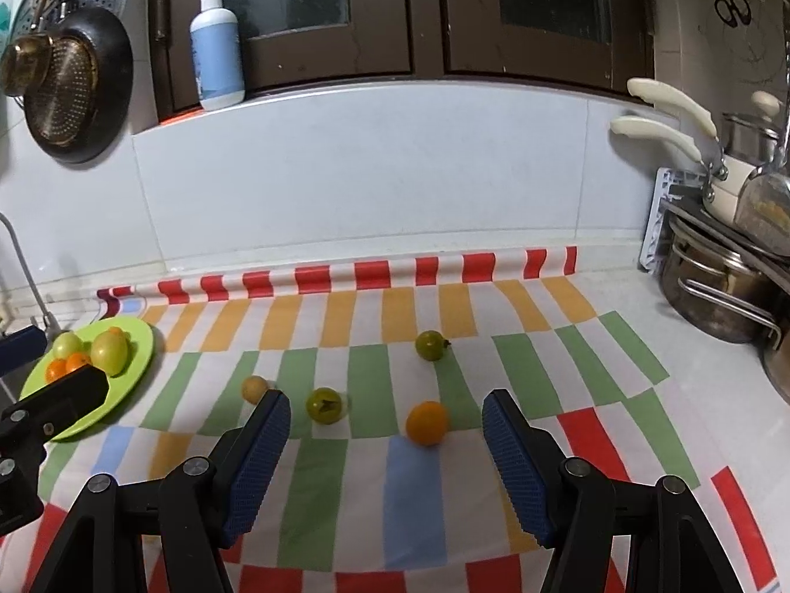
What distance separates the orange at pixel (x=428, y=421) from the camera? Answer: 9.9 in
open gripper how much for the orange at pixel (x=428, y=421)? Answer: 1.2 in
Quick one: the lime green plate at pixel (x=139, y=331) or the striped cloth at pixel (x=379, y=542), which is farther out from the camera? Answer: the lime green plate
